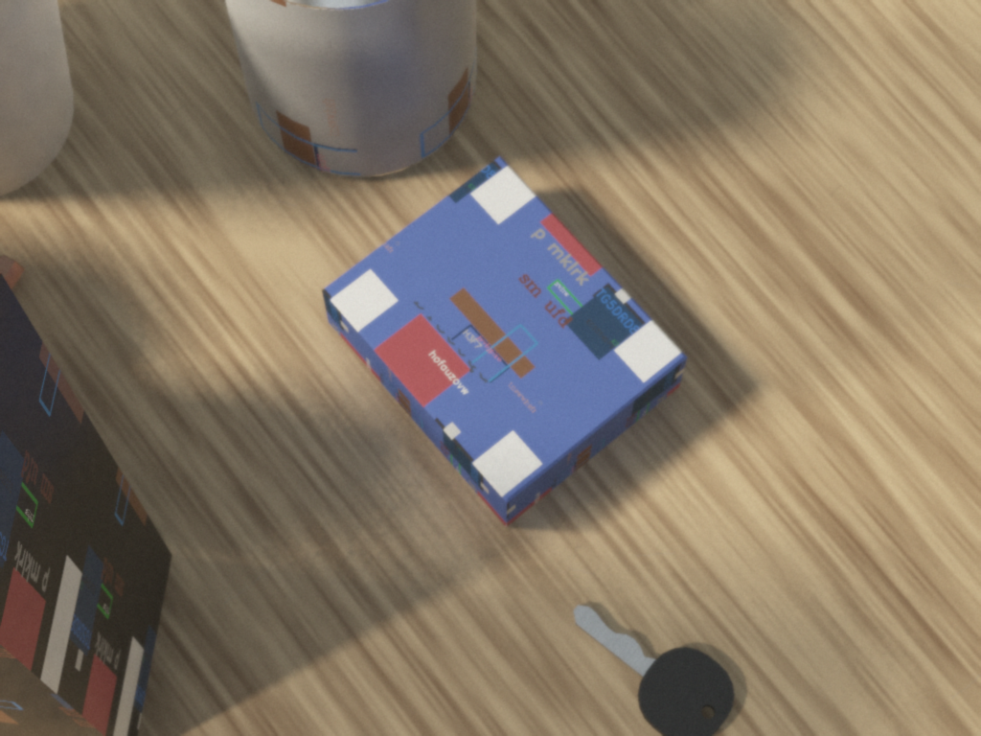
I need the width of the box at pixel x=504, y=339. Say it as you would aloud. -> Eighty-eight millimetres.
